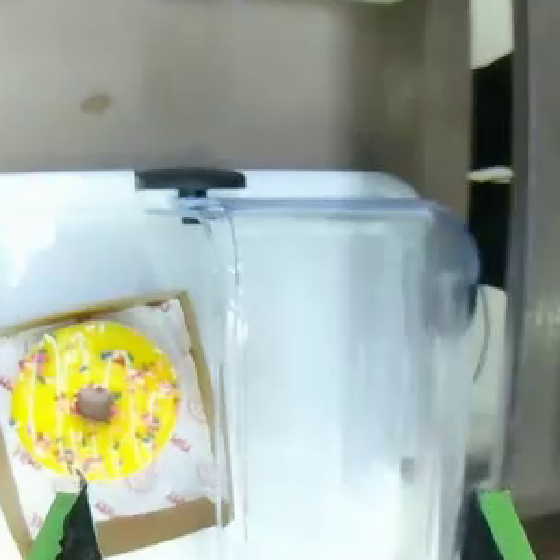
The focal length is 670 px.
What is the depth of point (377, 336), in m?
0.416
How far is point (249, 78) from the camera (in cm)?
37.6
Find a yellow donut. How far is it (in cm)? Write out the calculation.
Pixel: (93, 412)
Edge pixels: (17, 379), (175, 421)
Size in pixels = sqrt((175 - 17)^2 + (421 - 379)^2) = 163 px
Physical size: about 9.0 cm
Distance from the camera = focal length * physical size / size in pixels = 670 * 9.0 / 163 = 37.0 cm
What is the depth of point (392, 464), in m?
0.439
